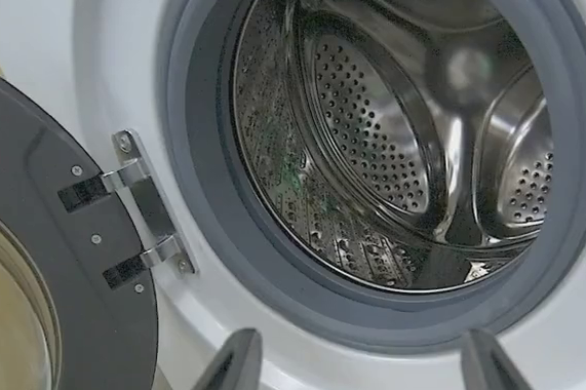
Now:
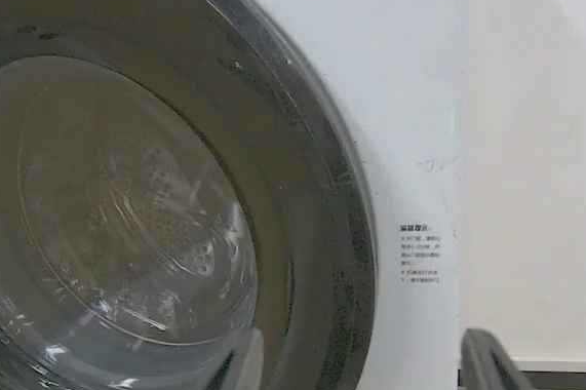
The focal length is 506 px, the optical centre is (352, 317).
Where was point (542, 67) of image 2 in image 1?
out of view
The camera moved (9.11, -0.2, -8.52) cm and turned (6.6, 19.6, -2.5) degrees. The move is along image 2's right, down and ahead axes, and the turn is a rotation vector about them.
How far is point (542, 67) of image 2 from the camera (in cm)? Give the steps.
Same point in image 1: out of view, so can't triangulate
Depth by eye ≈ 75.6 cm
